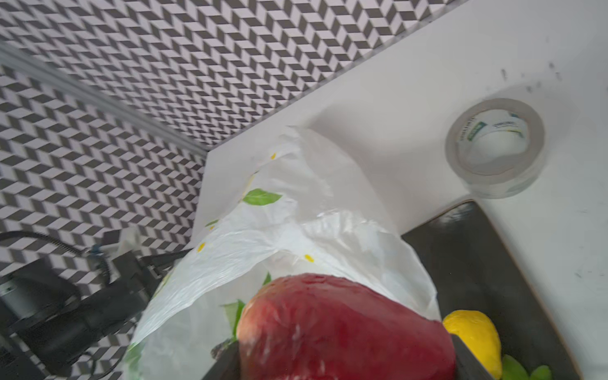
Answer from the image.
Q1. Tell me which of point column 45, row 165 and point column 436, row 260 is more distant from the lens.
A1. Point column 45, row 165.

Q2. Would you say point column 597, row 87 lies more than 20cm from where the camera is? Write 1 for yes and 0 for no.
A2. 1

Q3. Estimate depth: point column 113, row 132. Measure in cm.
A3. 77.5cm.

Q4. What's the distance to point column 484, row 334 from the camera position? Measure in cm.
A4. 24.8cm.

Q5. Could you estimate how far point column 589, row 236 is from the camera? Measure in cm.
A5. 24.8cm.

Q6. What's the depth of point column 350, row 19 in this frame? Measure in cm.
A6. 51.3cm.

